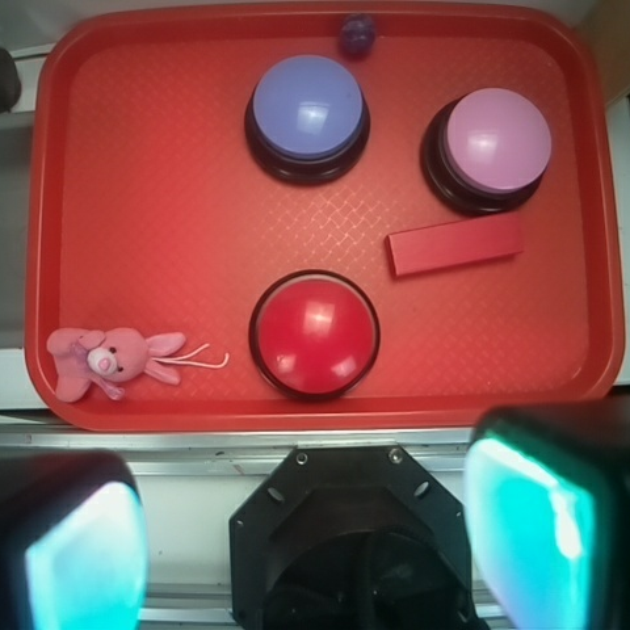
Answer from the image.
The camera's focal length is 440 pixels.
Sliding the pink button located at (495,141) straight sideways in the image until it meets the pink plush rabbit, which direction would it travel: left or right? left
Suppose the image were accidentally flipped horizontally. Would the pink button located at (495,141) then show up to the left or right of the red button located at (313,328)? left
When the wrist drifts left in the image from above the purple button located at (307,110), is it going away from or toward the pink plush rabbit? toward
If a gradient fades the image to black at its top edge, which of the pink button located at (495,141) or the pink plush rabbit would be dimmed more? the pink button
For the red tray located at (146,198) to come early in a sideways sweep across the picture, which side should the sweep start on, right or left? left
